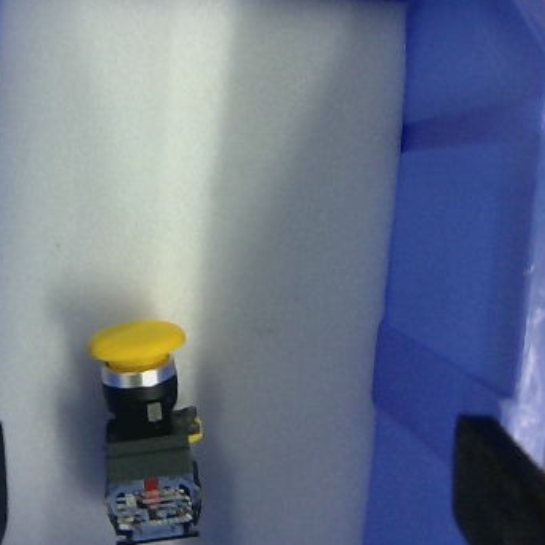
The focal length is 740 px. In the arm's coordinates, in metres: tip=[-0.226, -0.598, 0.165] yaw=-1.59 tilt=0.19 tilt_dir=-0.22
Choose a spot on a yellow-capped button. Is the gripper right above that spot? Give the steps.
Yellow-capped button: pixel (133, 346)
Spot straight below the gripper: (188, 335)
Offset right in the picture ~ -0.023 m
Offset up in the picture ~ 0.000 m
Picture right, in the arm's axes = (cos(yaw), sin(yaw)) = (cos(-1.59), sin(-1.59)) = (-0.019, -1.000)
Picture up, in the arm's axes = (-sin(yaw), cos(yaw)) = (1.000, -0.019)
Move = offset right * picture right + offset up * picture up = -0.023 * (-0.019, -1.000) + 0.000 * (1.000, -0.019) = (0.000, 0.023) m
New position = tip + move = (-0.226, -0.598) + (0.000, 0.023) = (-0.226, -0.575) m
Distance to move = sqrt(0.000**2 + 0.023**2) = 0.023 m
Lined up (within 0.02 m)? 0.023 >= 0.02, so no
